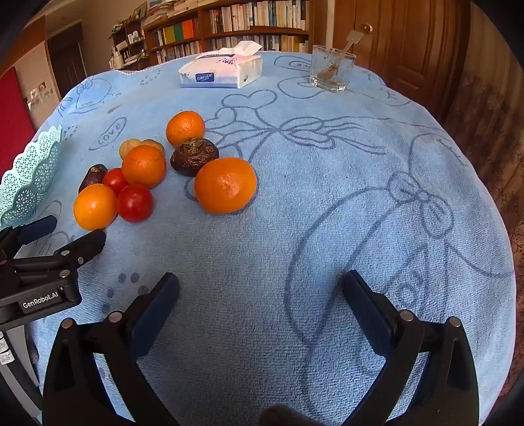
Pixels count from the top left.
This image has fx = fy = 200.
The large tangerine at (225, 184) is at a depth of 12 cm.
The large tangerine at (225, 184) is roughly 4 cm across.
